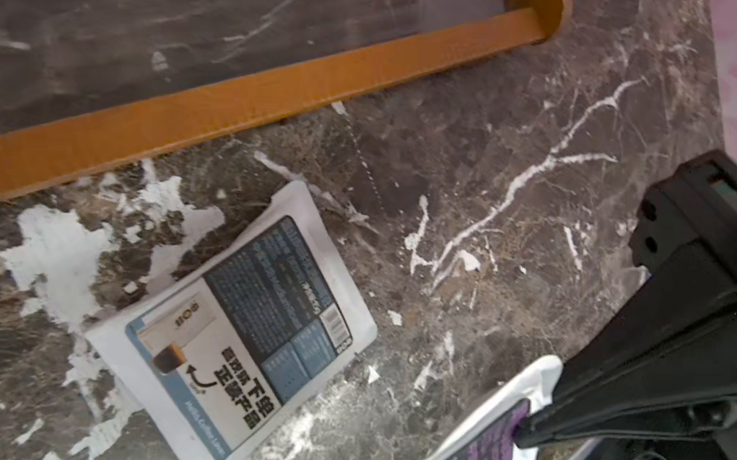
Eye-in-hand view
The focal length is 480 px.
Camera-wise, point (446,37) or the grey-blue pouch @ (250,337), which is closer?
Answer:
grey-blue pouch @ (250,337)
What's the camera's distance to point (489,116) in mm? Digits only.
Answer:
347
please estimate depth for point (324,142)
Measure in mm. Digits only.
Answer:
273
From where this photo was taken, how far away is point (63,6) in mm? Digits only.
Answer:
208
Depth ordering question: point (509,287) in front of point (216,166) relative to the camera? (yes/no)
Answer:
no
How far away from the viewer does point (315,420) sit in mm? Digits only.
Answer:
260
Point (446,37) from point (315,420), distance in mm? Digits only.
Answer:
219
